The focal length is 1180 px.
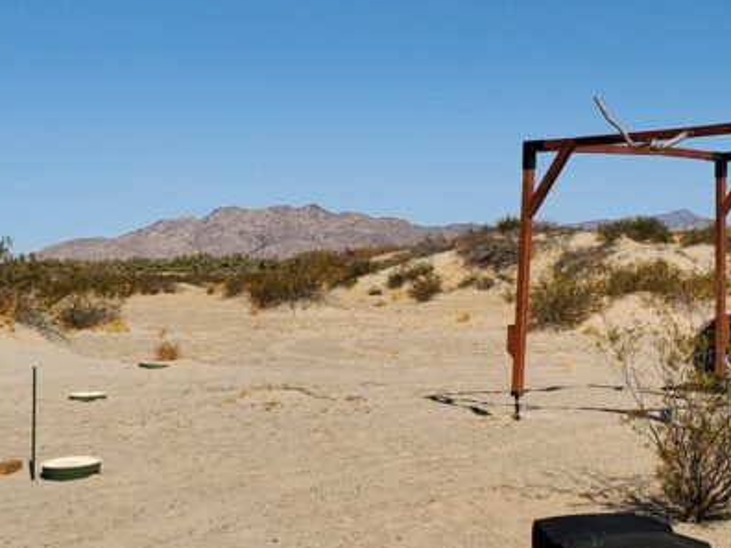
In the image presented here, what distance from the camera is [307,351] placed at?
70.8 feet

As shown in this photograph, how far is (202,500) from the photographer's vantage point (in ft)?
28.7

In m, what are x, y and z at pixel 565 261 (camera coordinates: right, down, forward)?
(5.50, -0.32, 32.49)

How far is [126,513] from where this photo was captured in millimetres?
8392

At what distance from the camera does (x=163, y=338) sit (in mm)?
23718

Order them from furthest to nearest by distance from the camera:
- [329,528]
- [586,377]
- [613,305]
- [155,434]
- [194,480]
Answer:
[613,305], [586,377], [155,434], [194,480], [329,528]

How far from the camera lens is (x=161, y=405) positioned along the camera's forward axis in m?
13.2

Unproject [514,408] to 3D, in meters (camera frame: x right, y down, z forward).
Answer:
(1.63, 1.49, 12.85)

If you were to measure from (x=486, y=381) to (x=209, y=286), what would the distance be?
72.6 ft

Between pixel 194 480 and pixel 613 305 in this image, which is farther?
pixel 613 305

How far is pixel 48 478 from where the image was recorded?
31.3 feet

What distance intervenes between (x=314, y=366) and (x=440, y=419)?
692 cm

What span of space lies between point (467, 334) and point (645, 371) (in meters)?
6.79

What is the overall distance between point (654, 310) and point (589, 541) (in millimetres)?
18969

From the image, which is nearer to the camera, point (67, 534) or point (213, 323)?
point (67, 534)

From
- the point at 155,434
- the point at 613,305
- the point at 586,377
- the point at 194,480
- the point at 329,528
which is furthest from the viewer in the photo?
the point at 613,305

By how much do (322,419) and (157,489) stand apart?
3255 mm

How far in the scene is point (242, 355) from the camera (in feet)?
69.1

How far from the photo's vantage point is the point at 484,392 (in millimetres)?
14689

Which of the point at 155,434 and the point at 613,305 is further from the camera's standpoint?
the point at 613,305

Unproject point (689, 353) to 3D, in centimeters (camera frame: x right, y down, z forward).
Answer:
(255, 63, 924)

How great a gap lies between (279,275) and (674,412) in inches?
969

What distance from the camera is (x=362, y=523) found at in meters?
7.95
